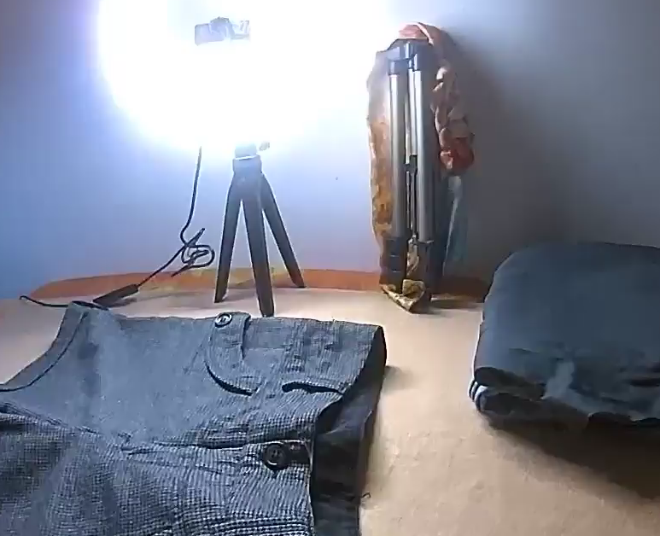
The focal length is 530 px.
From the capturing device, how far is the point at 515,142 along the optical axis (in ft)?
1.932

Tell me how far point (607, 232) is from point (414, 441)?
15.63 inches

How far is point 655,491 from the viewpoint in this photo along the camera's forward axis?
30.3cm

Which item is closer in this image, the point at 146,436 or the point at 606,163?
the point at 146,436

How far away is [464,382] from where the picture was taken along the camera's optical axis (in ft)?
1.453

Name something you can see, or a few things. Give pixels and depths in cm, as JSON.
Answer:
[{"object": "folded tripod", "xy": [410, 164], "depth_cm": 57.6}, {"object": "small tripod", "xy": [252, 232], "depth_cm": 57.9}]

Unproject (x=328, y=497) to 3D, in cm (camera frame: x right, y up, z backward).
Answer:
(-0.2, -14.4, -31.2)

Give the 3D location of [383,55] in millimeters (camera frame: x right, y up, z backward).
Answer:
(56, 241, -557)

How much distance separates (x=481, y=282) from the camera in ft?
2.111

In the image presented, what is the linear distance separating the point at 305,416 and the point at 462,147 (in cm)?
36.0

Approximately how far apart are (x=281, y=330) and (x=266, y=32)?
1.207 feet

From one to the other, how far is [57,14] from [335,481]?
76.8cm

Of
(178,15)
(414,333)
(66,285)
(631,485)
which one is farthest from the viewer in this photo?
(66,285)

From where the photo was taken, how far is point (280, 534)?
0.238 metres

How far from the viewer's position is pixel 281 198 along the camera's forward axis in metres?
0.679

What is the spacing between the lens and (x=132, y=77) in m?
0.675

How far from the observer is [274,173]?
67.0 cm

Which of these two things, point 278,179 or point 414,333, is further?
point 278,179
